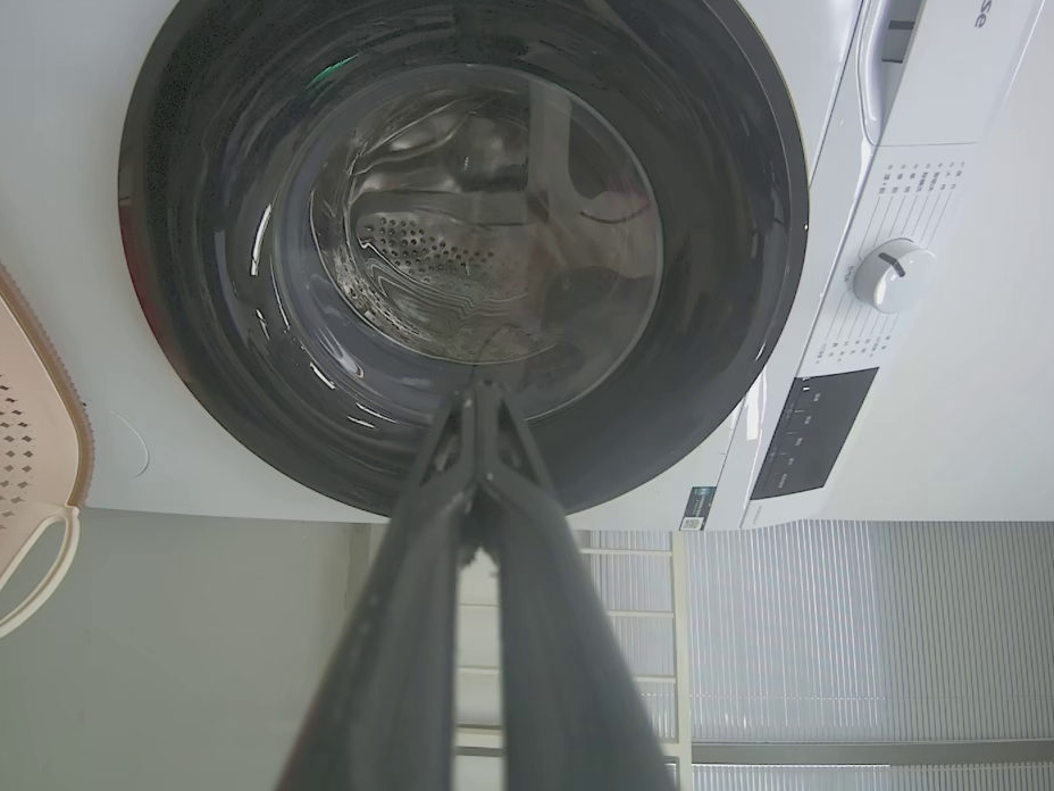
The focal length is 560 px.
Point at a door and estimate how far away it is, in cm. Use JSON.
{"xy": [219, 348], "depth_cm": 46.0}
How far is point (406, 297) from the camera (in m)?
0.533
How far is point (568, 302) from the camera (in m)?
0.499
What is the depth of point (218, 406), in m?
0.482
